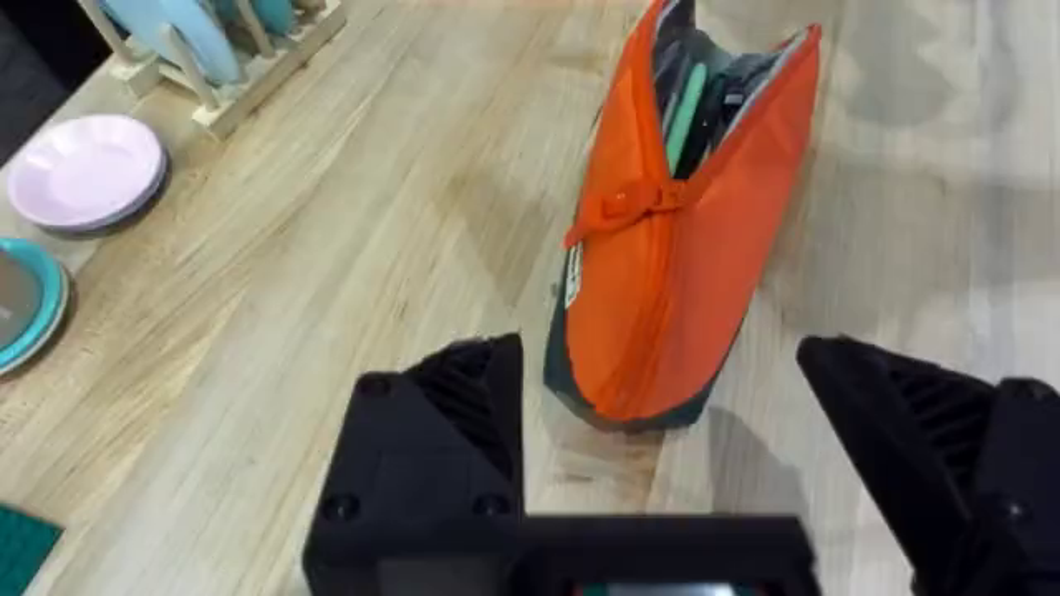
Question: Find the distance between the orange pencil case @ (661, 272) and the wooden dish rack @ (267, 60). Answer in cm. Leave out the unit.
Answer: 29.4

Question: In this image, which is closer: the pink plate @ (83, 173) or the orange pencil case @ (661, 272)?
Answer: orange pencil case

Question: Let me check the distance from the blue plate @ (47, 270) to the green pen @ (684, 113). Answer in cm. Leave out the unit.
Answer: 34.0

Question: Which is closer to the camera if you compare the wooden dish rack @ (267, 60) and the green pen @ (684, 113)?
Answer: green pen

